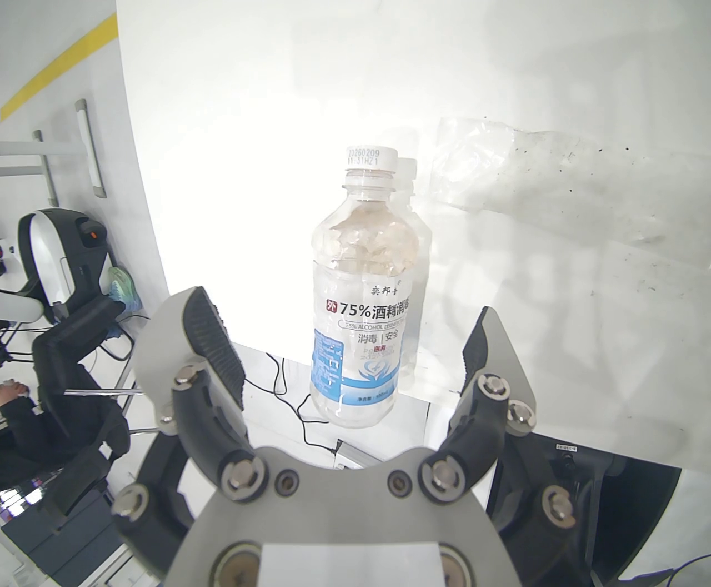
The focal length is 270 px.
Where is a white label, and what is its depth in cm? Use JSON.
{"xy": [359, 312], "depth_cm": 15.2}
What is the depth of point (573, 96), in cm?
12.4
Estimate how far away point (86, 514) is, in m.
2.58
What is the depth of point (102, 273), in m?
1.43
